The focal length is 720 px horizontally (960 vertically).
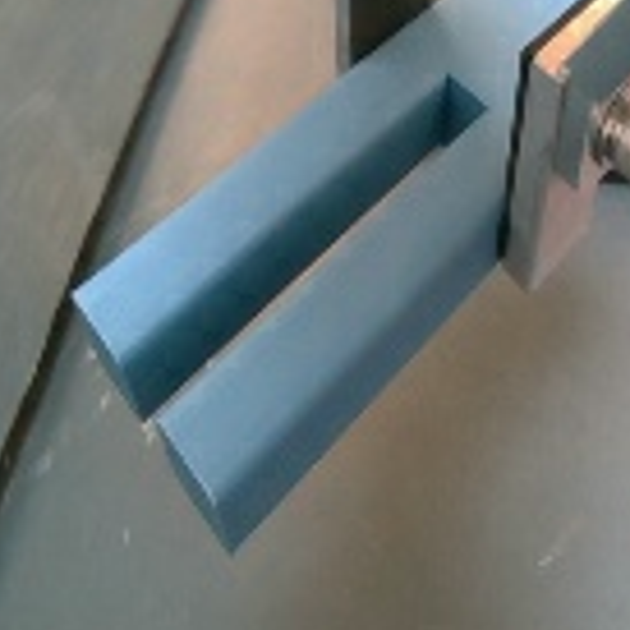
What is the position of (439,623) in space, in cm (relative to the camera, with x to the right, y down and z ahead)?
(3.6, 6.6, 20.5)

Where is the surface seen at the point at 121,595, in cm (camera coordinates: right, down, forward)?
(-5.7, 6.3, 22.5)

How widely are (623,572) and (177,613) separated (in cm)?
13.1

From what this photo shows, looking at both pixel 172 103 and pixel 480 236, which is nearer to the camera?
pixel 480 236

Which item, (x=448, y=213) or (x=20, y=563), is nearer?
(x=448, y=213)

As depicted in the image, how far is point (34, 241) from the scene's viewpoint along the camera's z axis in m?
0.268

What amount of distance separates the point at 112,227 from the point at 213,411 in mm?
193

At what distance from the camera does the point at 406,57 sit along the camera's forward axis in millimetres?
153

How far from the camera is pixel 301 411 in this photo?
0.388 ft

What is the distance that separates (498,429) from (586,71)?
0.445 ft

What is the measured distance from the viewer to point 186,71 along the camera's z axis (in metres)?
0.333

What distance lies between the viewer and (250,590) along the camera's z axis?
21.9cm

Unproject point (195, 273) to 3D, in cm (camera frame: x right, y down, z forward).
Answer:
(-2.0, -0.5, 12.6)

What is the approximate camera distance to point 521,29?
157 mm

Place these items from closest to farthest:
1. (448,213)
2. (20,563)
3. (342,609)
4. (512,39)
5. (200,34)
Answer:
(448,213) → (512,39) → (342,609) → (20,563) → (200,34)

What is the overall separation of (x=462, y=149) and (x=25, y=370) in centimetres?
17.3

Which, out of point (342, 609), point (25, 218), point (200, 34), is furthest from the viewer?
point (200, 34)

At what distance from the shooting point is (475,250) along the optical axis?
135mm

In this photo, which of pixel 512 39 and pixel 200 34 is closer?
pixel 512 39

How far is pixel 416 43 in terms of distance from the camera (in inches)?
6.11

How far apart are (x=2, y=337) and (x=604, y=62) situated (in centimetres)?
21.1

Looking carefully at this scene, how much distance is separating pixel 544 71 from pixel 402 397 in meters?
0.141

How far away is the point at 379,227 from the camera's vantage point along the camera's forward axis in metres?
0.132
